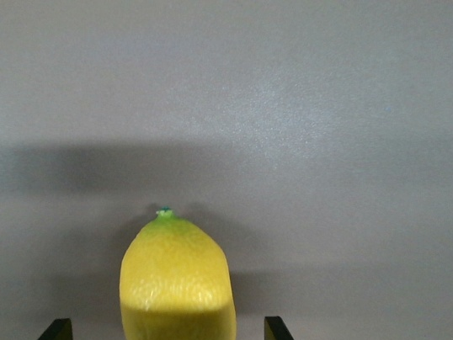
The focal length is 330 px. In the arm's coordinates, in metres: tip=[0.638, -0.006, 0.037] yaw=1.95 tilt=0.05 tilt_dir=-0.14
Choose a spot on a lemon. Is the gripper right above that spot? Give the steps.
Lemon: pixel (176, 299)
Spot straight below the gripper: (169, 321)
Gap right in the image: about 0.006 m
Gap up in the image: about 0.022 m
Image right, in the arm's axes = (cos(yaw), sin(yaw)) = (cos(1.95), sin(1.95)) = (-0.370, 0.929)
Image up, in the arm's axes = (-sin(yaw), cos(yaw)) = (-0.929, -0.370)
Move = gap right * image right + gap up * image up = 0.006 * (-0.370, 0.929) + 0.022 * (-0.929, -0.370) = (-0.023, -0.003) m
Target = tip + move = (0.638, -0.006) + (-0.023, -0.003) = (0.615, -0.009) m
Length of the move = sqrt((-0.023)^2 + (-0.003)^2) = 0.023 m
Lined up (within 0.02 m)? 0.023 >= 0.02, so no
